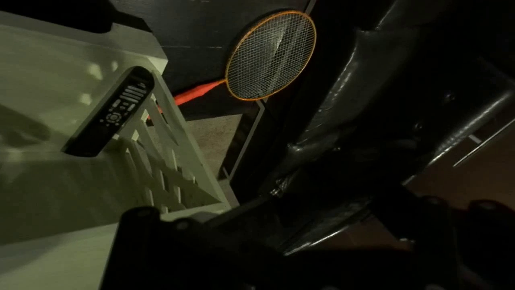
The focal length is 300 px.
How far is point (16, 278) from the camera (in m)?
0.268
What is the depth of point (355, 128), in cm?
164.3
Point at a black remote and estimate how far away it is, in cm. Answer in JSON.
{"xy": [86, 145], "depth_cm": 58.4}
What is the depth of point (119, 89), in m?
0.520
